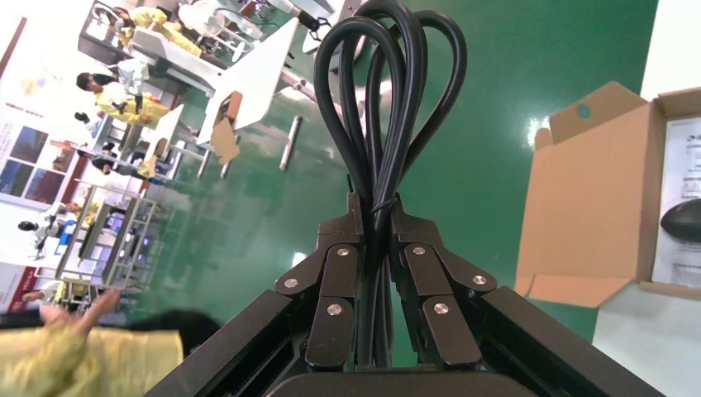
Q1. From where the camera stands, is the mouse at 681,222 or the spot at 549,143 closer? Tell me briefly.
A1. The mouse at 681,222, it seems.

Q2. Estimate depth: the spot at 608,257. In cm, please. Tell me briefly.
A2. That's 45.7 centimetres.

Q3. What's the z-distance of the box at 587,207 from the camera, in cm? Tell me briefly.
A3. Maybe 50.7 centimetres.

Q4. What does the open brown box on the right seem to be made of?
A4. Cardboard

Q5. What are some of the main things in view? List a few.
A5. Gripper, bundled cable, open box, mouse, tables, people

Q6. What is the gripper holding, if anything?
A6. A bundled black cable

